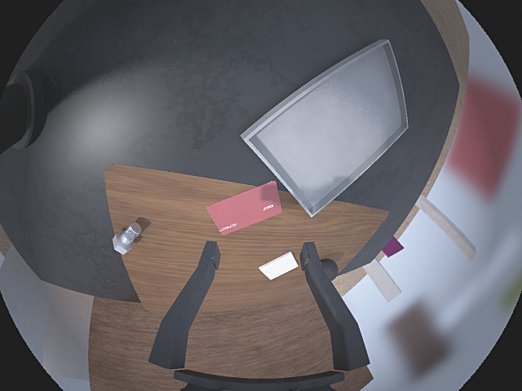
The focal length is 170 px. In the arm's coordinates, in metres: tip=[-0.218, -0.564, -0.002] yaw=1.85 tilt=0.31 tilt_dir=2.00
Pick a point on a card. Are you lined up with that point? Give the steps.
Card: pixel (245, 208)
Where the gripper would land: (238, 191)
Offset right in the image ≈ 0.007 m
Offset up in the image ≈ -0.025 m
Image right, in the arm's axes = (cos(yaw), sin(yaw)) = (cos(1.85), sin(1.85)) = (-0.276, 0.961)
Image up, in the arm's axes = (-sin(yaw), cos(yaw)) = (-0.961, -0.276)
Move = offset right · image right + offset up · image up = 0.007 · (-0.276, 0.961) + (-0.025) · (-0.961, -0.276) = (0.022, 0.014) m
Target = tip + move = (-0.218, -0.564) + (0.022, 0.014) = (-0.196, -0.550) m
Length of the move = √(0.022² + 0.014²) = 0.026 m
Lined up (within 0.02 m)? 0.026 ≥ 0.02, so no
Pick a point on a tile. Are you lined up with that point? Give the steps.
Tile: pixel (279, 265)
Where the gripper would land: (238, 191)
Offset right in the image ≈ 0.064 m
Offset up in the image ≈ -0.181 m
Image right, in the arm's axes = (cos(yaw), sin(yaw)) = (cos(1.85), sin(1.85)) = (-0.276, 0.961)
Image up, in the arm's axes = (-sin(yaw), cos(yaw)) = (-0.961, -0.276)
Move = offset right · image right + offset up · image up = 0.064 · (-0.276, 0.961) + (-0.181) · (-0.961, -0.276) = (0.156, 0.111) m
Target = tip + move = (-0.218, -0.564) + (0.156, 0.111) = (-0.062, -0.453) m
Length of the move = √(0.156² + 0.111²) = 0.191 m
Lined up (within 0.02 m)? 0.191 ≥ 0.02, so no
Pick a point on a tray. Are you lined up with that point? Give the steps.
Tray: pixel (333, 126)
Where the gripper would land: (238, 191)
Offset right in the image ≈ 0.111 m
Offset up in the image ≈ 0.071 m
Image right, in the arm's axes = (cos(yaw), sin(yaw)) = (cos(1.85), sin(1.85)) = (-0.276, 0.961)
Image up, in the arm's axes = (-sin(yaw), cos(yaw)) = (-0.961, -0.276)
Move = offset right · image right + offset up · image up = 0.111 · (-0.276, 0.961) + 0.071 · (-0.961, -0.276) = (-0.099, 0.087) m
Target = tip + move = (-0.218, -0.564) + (-0.099, 0.087) = (-0.317, -0.477) m
Length of the move = √((-0.099)² + 0.087²) = 0.132 m
Lined up (within 0.02 m)? 0.132 ≥ 0.02, so no
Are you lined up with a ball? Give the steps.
Ball: pixel (329, 268)
Where the gripper would land: (238, 191)
Offset right in the image ≈ 0.170 m
Offset up in the image ≈ -0.206 m
Image right, in the arm's axes = (cos(yaw), sin(yaw)) = (cos(1.85), sin(1.85)) = (-0.276, 0.961)
Image up, in the arm's axes = (-sin(yaw), cos(yaw)) = (-0.961, -0.276)
Move = offset right · image right + offset up · image up = 0.170 · (-0.276, 0.961) + (-0.206) · (-0.961, -0.276) = (0.151, 0.220) m
Target = tip + move = (-0.218, -0.564) + (0.151, 0.220) = (-0.067, -0.344) m
Length of the move = √(0.151² + 0.220²) = 0.267 m
Lined up (within 0.02 m)? 0.267 ≥ 0.02, so no
